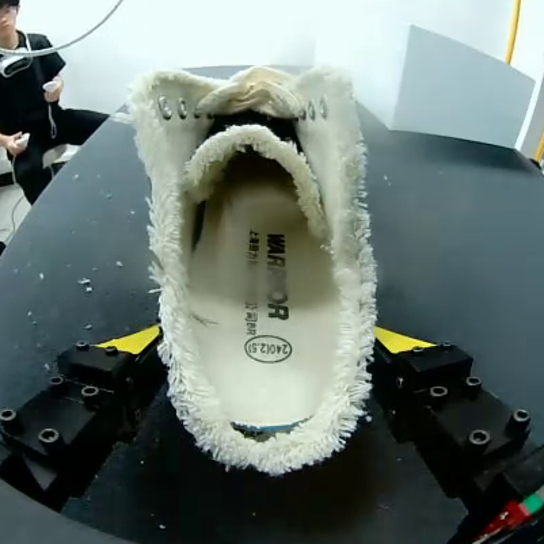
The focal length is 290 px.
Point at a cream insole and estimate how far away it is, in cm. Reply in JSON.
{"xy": [263, 281], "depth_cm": 12.0}
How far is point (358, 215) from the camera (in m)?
0.09
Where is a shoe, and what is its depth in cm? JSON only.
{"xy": [255, 220], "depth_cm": 13.6}
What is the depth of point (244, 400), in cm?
8.0
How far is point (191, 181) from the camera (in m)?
0.11
